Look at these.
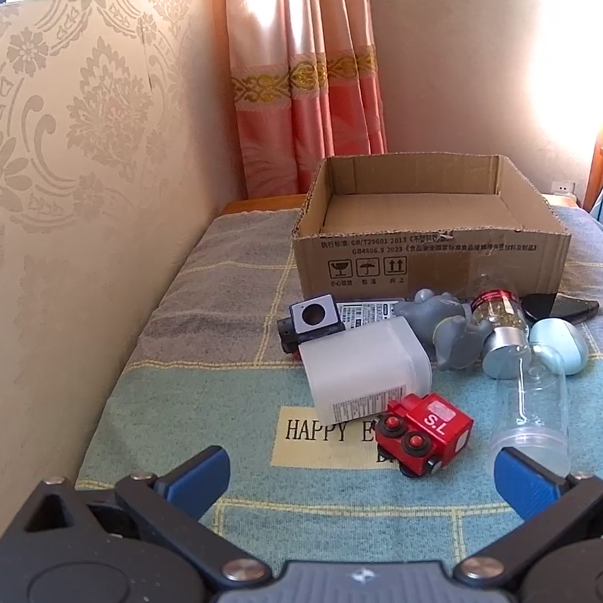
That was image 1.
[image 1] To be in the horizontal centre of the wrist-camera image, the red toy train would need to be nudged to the left.
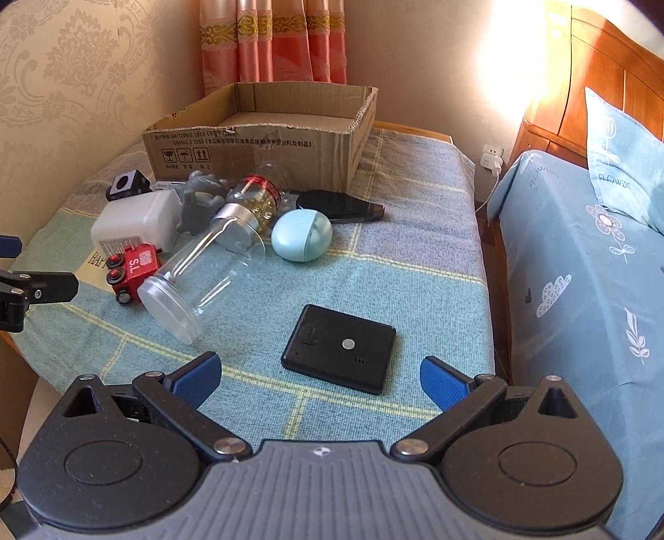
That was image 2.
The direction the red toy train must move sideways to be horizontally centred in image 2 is right.
